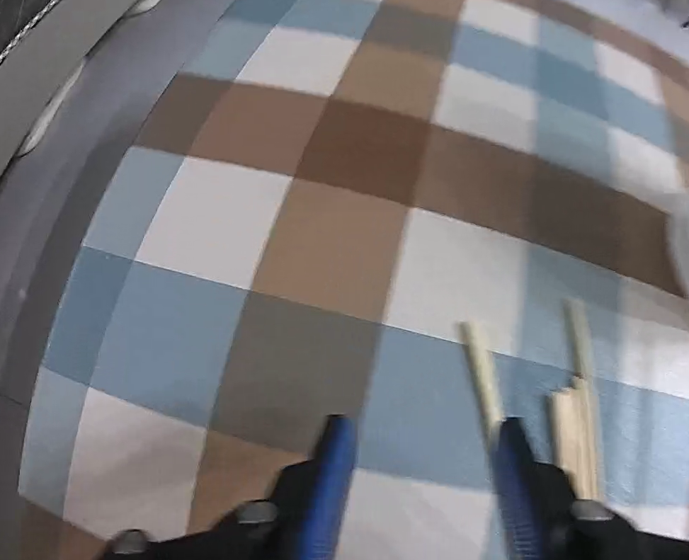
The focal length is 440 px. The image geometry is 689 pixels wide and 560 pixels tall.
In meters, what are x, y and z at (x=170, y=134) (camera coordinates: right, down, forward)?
(-0.093, -0.076, 0.207)

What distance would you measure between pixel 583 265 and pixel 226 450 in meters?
0.181

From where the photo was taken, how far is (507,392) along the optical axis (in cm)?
16.4

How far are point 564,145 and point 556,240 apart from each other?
70mm

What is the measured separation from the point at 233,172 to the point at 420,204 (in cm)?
8.9

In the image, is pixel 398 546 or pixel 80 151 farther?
pixel 80 151

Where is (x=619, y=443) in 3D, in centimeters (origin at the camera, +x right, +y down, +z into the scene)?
(12.0, 7.2, 15.5)

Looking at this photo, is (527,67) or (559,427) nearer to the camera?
(559,427)

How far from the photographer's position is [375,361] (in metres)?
0.167

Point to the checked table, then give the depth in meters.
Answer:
[294, 209], 0.192 meters

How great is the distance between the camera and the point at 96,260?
0.584ft

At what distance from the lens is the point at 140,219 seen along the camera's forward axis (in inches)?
7.37

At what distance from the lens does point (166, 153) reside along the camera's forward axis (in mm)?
203

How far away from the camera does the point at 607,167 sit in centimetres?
22.0

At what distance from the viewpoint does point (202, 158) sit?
0.662ft

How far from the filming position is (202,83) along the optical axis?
22.4 centimetres

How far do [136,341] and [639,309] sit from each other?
235 mm

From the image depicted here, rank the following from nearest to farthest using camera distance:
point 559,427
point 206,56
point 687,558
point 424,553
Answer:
point 687,558 < point 424,553 < point 559,427 < point 206,56
